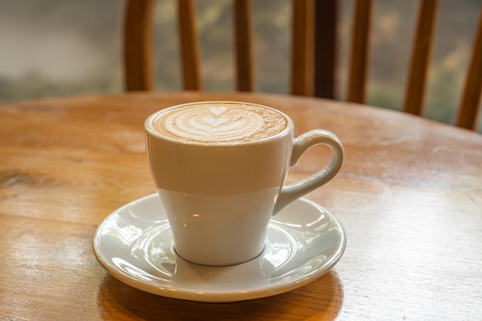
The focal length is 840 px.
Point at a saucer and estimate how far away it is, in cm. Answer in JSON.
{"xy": [250, 279], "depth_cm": 47.4}
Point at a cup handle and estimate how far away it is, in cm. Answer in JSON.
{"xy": [318, 175], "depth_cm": 52.5}
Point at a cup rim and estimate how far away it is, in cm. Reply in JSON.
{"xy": [173, 140], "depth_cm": 47.6}
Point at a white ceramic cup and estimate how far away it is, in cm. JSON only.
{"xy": [229, 185], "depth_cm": 47.6}
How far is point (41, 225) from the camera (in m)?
0.55
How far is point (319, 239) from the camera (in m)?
0.52
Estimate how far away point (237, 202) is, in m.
0.48
